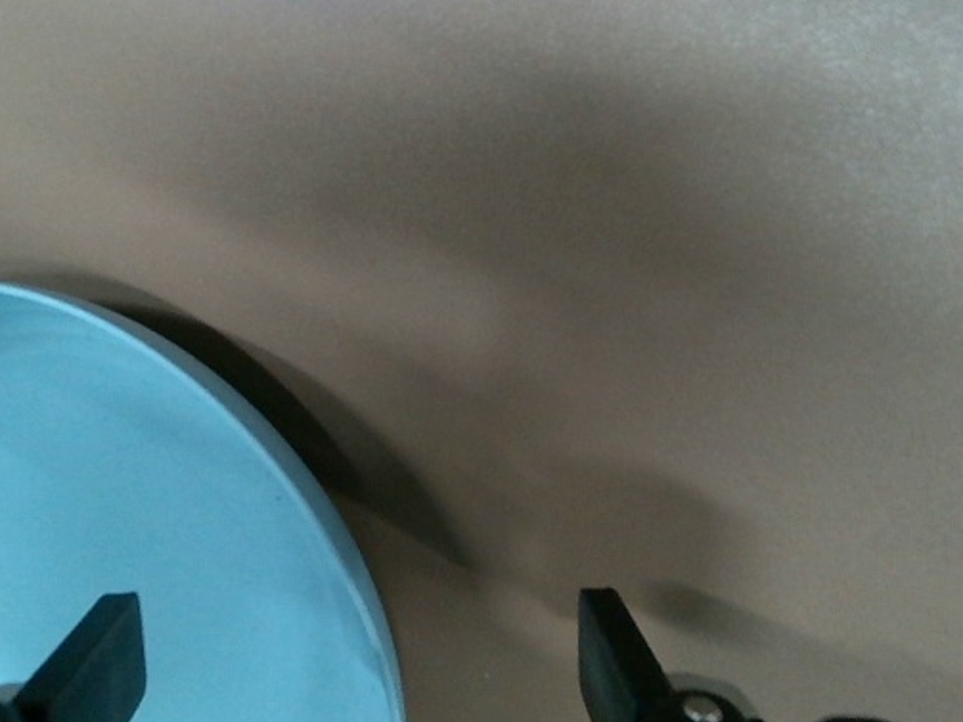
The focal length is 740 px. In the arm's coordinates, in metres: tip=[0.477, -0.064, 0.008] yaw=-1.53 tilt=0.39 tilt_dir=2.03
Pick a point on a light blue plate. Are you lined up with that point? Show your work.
Light blue plate: pixel (14, 456)
Where the gripper would land: (363, 600)
Gap right in the image ≈ -0.117 m
Gap up in the image ≈ 0.010 m
Image right, in the arm's axes = (cos(yaw), sin(yaw)) = (cos(-1.53), sin(-1.53)) = (0.041, -0.999)
Image up, in the arm's axes = (-sin(yaw), cos(yaw)) = (0.999, 0.041)
Move = gap right × image right + gap up × image up = -0.117 × (0.041, -0.999) + 0.010 × (0.999, 0.041) = (0.005, 0.117) m
Target = tip + move = (0.477, -0.064) + (0.005, 0.117) = (0.482, 0.053) m
Length of the move = √(0.005² + 0.117²) = 0.117 m
Lined up (within 0.02 m)? 0.117 ≥ 0.02, so no
